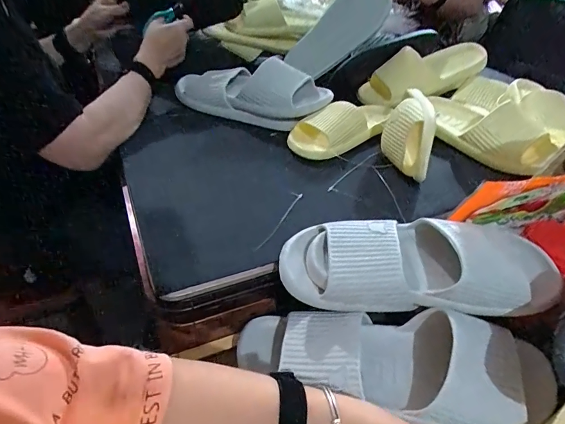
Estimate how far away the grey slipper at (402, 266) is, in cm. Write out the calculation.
Opposite edges: (278, 261), (558, 270)
Actual size across the view ≈ 30.9 cm
Size in pixels = √((558 − 278)² + (270 − 261)²) = 280 px
Focal length ≈ 380 px
Distance from the camera = focal length × actual size / size in pixels = 380 × 30.9 / 280 = 41.9 cm
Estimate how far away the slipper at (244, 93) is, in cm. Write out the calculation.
Opposite edges: (185, 75), (323, 107)
Actual size across the view ≈ 27.0 cm
Size in pixels = √((323 − 185)² + (107 − 75)²) = 142 px
Distance from the camera = focal length × actual size / size in pixels = 380 × 27.0 / 142 = 72.3 cm
